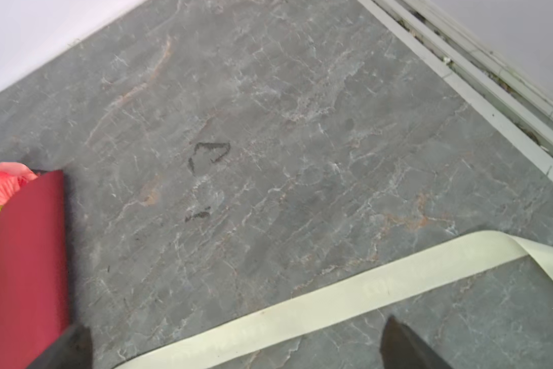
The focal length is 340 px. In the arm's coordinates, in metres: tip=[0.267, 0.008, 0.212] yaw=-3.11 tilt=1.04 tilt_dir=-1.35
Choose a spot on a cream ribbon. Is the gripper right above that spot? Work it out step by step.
Cream ribbon: pixel (469, 255)
Going straight down, the gripper lands at: (316, 356)
Offset right in the picture ≈ 0.122 m
Offset up in the picture ≈ 0.060 m
Picture right, in the arm's axes = (cos(yaw), sin(yaw)) = (cos(-3.11), sin(-3.11)) = (-1.000, -0.032)
Picture up, in the arm's axes = (-sin(yaw), cos(yaw)) = (0.032, -1.000)
Move = offset right · picture right + offset up · picture up = 0.122 · (-1.000, -0.032) + 0.060 · (0.032, -1.000) = (-0.120, -0.064) m
Target = tip + move = (0.267, 0.008) + (-0.120, -0.064) = (0.147, -0.056) m
Distance to move = √((-0.120)² + (-0.064)²) = 0.136 m
Lined up (within 0.02 m)? 0.136 ≥ 0.02, so no
